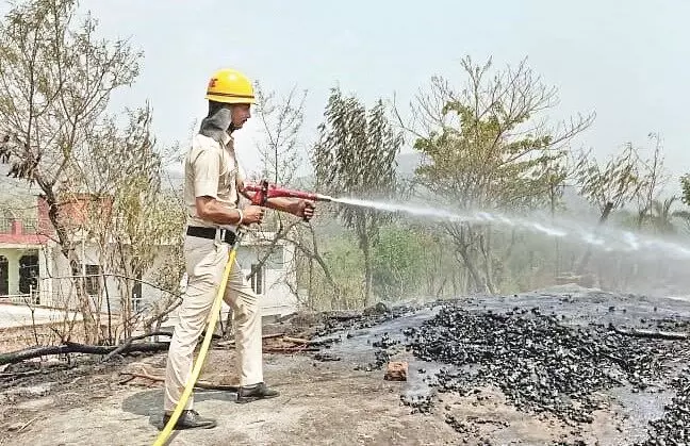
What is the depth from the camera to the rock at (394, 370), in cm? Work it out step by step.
Edge pixels: (384, 375), (407, 375)
Physical span parallel to the image plane ≈ 18.8 cm
Apparent span = 407 - 384 = 23 px
Focal length ≈ 690 px
Depth = focal length × physical span / apparent span = 690 × 18.8 / 23 = 564.0 cm
